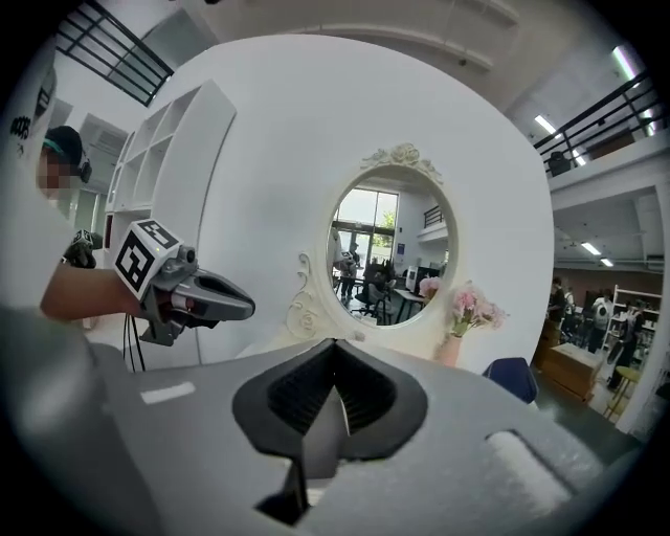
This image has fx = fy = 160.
Question: Compute the depth of point x=444, y=190 in camera coordinates. I need it in mm. Reply in plain English.
Answer: Its depth is about 448 mm.

Question: Could you check if point x=428, y=186 is closer to the camera than 200 mm?
Answer: No.

Question: Guess how far point x=446, y=138 is from the lens. I need it in mm. Reply in plain English.
Answer: That's 439 mm.

Question: Can you tell how far point x=240, y=271 is from the camera, in mm? Reply in plain English.
Answer: Depth: 581 mm.

Question: Calculate the distance from point x=428, y=186 to point x=327, y=127. I need it in mm. Reply in plain English.
Answer: My estimate is 443 mm.

